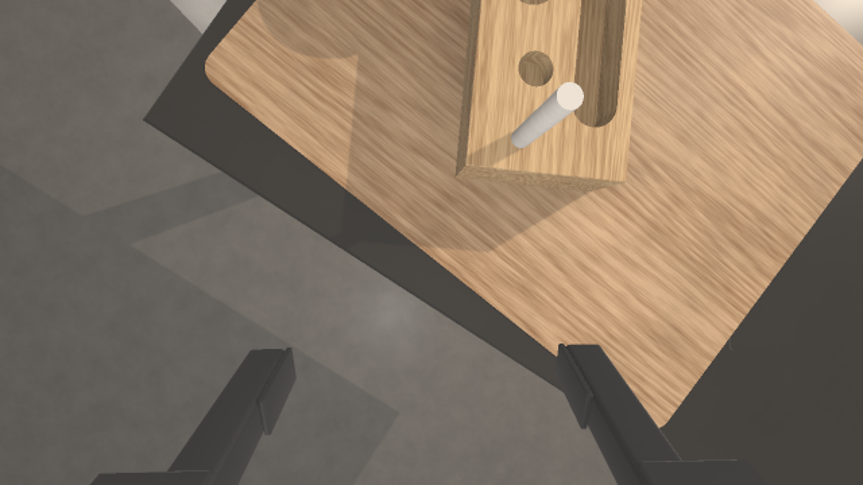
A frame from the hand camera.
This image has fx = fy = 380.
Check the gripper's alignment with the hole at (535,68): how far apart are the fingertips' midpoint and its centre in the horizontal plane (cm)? 14.6
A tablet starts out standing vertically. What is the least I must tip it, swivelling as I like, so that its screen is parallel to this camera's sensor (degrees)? 86
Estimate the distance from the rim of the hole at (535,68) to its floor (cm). 1.5
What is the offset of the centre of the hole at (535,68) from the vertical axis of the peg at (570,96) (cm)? 3.9
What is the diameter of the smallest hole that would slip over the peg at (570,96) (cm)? 1.1
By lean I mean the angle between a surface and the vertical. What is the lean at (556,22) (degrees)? 90
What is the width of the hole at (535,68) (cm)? 2.0
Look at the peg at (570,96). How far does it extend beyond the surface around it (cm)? 6.1
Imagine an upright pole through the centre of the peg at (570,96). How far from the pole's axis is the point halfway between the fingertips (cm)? 10.9
